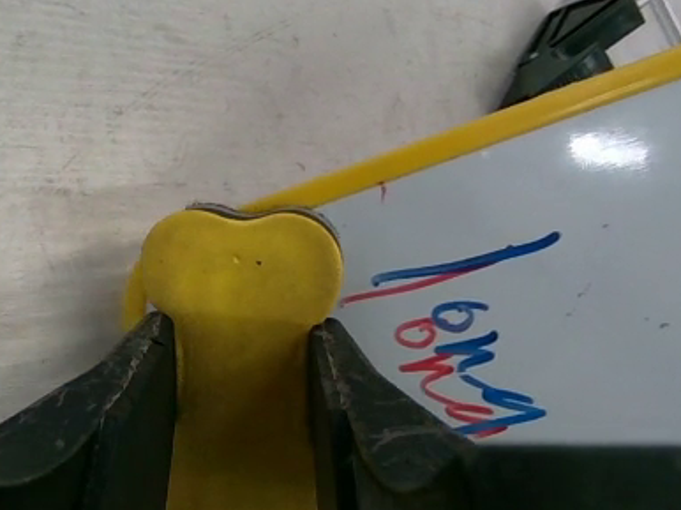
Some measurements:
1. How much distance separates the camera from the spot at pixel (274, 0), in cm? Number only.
20.4
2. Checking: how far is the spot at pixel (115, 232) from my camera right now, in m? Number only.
0.162
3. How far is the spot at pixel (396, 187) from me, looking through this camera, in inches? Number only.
5.8
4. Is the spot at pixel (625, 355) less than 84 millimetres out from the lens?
no
